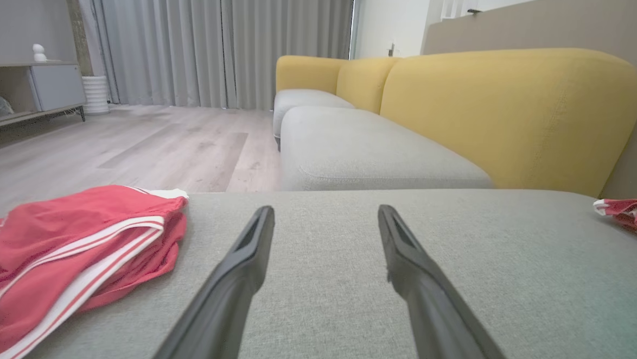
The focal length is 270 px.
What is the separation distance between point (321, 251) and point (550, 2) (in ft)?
4.233

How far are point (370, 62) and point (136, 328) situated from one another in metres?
2.020

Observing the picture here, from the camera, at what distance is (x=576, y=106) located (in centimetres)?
60.5

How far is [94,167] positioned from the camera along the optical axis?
1413 millimetres

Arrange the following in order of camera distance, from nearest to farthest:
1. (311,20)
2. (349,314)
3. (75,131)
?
(349,314) → (75,131) → (311,20)

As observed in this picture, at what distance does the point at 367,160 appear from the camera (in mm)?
688

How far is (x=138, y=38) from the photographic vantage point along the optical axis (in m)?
3.062

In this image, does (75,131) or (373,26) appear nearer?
(75,131)

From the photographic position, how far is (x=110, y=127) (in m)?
2.193

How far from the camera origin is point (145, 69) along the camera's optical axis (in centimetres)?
317.9

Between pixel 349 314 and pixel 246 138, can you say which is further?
pixel 246 138

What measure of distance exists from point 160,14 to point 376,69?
2.747 metres

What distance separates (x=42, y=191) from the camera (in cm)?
113.5

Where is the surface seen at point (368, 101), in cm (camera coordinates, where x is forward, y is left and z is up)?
(179.4, -33.6, 52.1)

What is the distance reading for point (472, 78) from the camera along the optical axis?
88.9cm

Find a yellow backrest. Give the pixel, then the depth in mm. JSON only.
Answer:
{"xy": [508, 105], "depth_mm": 734}

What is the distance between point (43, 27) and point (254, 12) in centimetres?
198.0

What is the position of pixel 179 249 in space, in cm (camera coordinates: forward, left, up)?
(27.4, 14.5, -7.3)
